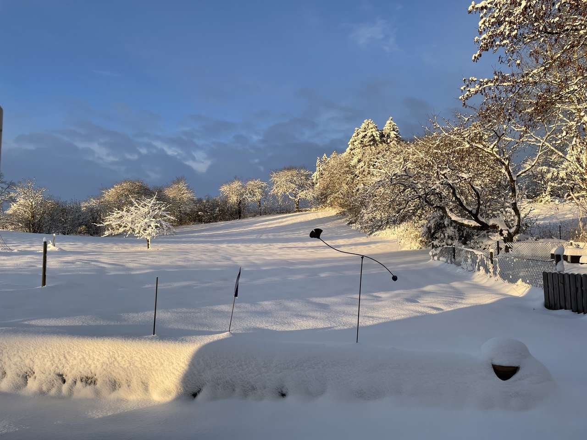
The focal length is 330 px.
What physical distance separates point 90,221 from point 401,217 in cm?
4044

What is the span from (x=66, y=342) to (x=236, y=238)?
1191 inches

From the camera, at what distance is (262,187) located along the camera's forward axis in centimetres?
6700

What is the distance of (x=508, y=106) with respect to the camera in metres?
9.13

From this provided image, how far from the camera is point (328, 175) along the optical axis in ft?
145

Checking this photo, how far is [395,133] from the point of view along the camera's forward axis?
42.5 metres

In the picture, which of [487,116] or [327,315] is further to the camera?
[487,116]

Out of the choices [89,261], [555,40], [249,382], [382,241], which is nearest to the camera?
[249,382]

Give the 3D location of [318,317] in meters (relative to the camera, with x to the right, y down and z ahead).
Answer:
(0.53, 2.04, 7.02)

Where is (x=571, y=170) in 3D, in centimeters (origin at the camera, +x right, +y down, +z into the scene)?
(1262, -226, 1518)

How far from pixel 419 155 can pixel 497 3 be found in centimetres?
1072

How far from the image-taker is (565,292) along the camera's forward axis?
7160mm

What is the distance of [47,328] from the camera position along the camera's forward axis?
4.90 m

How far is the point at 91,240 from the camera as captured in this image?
83.1ft

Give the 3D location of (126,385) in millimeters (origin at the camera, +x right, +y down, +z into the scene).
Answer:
(-1717, 1698, 3438)

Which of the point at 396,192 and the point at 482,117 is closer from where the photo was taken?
the point at 482,117

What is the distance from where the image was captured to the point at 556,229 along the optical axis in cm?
2470

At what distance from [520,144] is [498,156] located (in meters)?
1.29

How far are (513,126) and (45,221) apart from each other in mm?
43816

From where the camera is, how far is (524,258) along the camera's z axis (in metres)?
9.49

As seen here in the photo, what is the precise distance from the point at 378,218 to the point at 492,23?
11.9 metres

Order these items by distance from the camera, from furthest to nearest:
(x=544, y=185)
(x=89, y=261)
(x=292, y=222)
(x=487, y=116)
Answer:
1. (x=292, y=222)
2. (x=544, y=185)
3. (x=89, y=261)
4. (x=487, y=116)

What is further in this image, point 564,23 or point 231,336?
point 564,23
